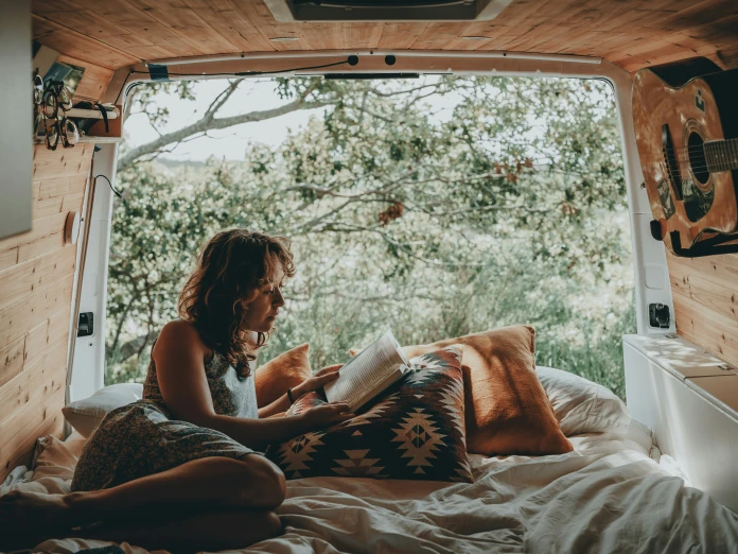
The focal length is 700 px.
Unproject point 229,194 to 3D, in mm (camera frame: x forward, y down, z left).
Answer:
(4910, -576, 977)

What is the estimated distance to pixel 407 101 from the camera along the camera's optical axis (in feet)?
16.5

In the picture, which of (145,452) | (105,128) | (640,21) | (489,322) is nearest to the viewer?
(145,452)

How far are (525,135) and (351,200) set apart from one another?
1.33 m

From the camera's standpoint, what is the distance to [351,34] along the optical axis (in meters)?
2.83

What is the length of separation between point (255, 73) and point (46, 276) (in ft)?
4.22

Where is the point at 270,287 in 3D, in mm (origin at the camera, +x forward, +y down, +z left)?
(2444, 35, 342)

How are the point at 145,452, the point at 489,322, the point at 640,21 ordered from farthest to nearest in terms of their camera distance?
the point at 489,322, the point at 640,21, the point at 145,452

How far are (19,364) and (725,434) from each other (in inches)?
98.1

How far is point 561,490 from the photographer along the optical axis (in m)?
2.15

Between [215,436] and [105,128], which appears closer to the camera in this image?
[215,436]

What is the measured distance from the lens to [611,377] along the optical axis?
188 inches

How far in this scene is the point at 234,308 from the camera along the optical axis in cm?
236

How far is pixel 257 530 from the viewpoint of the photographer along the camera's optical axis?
6.07ft

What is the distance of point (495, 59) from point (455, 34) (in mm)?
511

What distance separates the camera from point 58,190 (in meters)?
2.94

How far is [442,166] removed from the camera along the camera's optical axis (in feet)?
16.5

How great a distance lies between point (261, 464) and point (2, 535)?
0.66 m

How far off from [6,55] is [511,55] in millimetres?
2514

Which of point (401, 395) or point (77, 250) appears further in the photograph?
point (77, 250)

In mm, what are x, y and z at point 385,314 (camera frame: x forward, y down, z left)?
(5038, 271, -119)

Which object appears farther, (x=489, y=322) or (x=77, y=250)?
(x=489, y=322)

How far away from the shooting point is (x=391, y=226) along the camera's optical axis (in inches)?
200
